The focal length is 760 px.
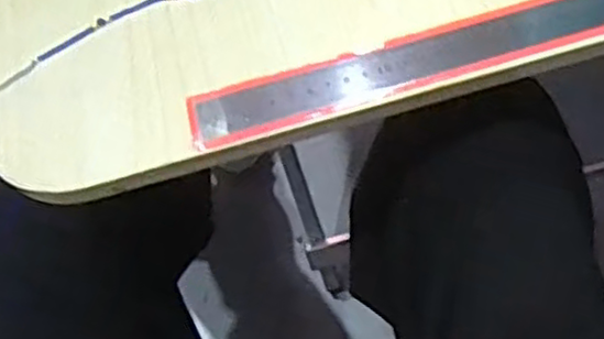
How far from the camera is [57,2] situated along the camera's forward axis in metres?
0.478

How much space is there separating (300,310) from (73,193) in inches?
19.70

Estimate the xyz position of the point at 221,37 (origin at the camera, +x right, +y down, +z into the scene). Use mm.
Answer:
(-42, -72, 437)

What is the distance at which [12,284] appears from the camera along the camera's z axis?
531mm

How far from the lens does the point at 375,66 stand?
405 millimetres

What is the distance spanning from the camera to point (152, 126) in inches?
16.37

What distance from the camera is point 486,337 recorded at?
430mm

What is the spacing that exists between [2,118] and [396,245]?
232 mm

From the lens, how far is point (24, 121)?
17.24 inches

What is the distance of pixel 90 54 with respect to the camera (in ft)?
1.468

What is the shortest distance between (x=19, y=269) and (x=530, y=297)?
1.082ft

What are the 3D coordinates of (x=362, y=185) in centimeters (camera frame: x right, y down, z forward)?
(4.2, 1.1, 52.2)

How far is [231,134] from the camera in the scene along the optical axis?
1.321ft

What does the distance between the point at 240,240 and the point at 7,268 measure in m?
0.416

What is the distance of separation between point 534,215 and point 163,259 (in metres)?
0.272

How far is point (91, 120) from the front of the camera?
0.428 metres

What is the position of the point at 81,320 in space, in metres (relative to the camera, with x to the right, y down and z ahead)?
(-0.141, 0.101, 0.537)

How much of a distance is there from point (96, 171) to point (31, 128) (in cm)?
5.1
